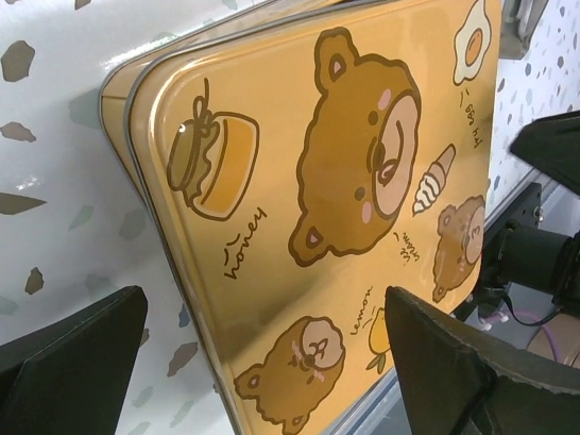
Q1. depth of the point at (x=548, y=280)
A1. 15.7 in from the camera.

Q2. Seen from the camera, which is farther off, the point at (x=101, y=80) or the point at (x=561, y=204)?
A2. The farther one is the point at (x=561, y=204).

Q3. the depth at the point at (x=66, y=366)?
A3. Looks like 3.6 in.

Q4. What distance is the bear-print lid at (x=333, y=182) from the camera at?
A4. Roughly 6.0 in from the viewpoint.

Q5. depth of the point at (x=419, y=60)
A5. The point at (x=419, y=60) sits about 6.4 in away.

